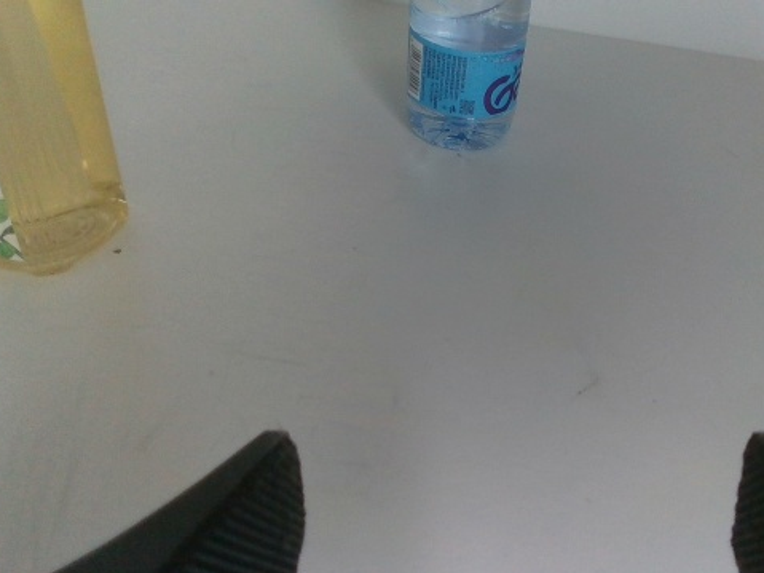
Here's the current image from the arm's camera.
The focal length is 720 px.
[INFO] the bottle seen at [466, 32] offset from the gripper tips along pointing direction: 11.7 inches
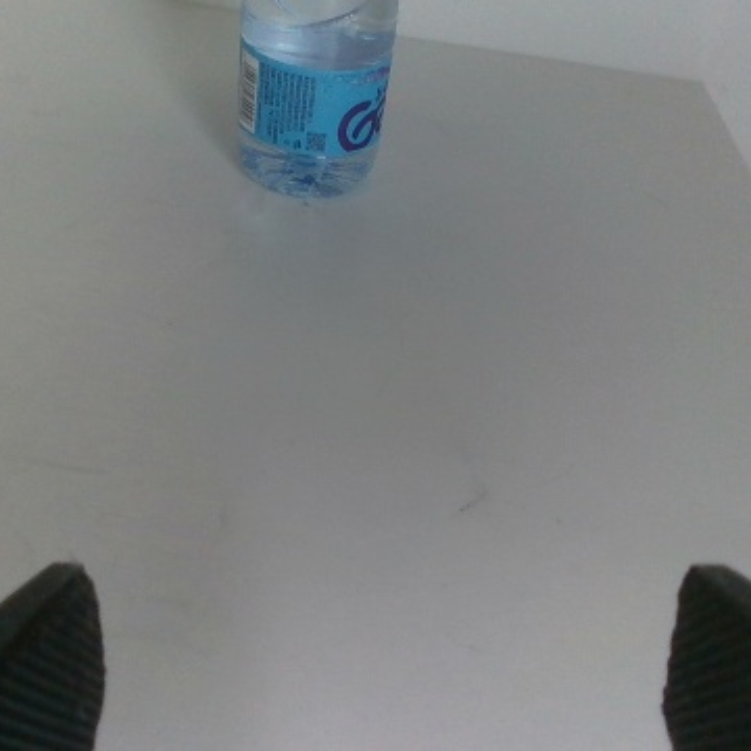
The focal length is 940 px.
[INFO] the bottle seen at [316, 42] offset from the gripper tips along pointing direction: 11.8 inches
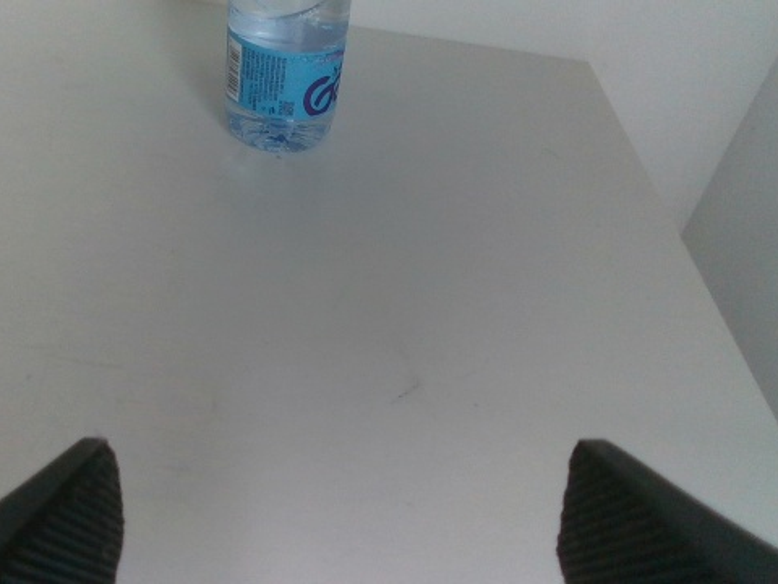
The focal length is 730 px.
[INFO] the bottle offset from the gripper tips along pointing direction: 11.9 inches
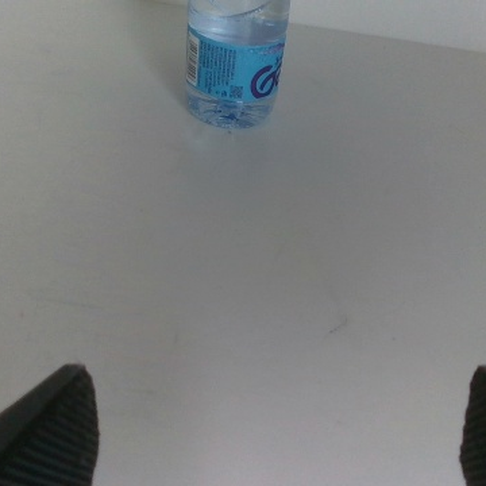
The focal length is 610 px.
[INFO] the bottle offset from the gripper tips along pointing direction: 12.0 inches
